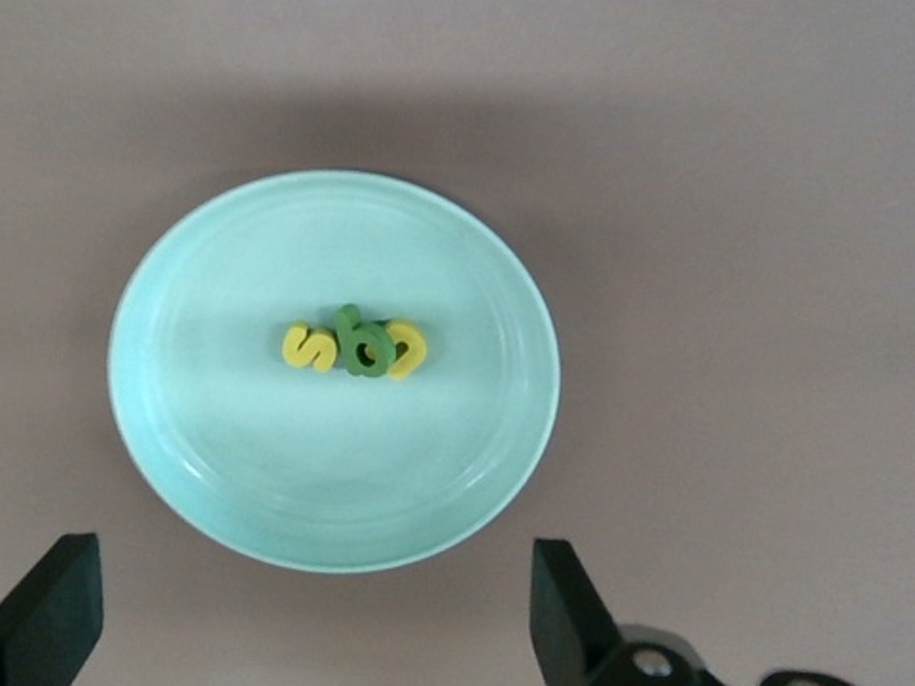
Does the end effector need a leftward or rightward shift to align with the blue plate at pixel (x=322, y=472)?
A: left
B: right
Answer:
A
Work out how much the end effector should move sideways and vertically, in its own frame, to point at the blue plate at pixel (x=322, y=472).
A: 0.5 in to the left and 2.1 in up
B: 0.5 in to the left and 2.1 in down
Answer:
B
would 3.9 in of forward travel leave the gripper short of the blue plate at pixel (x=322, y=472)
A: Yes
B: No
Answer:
A
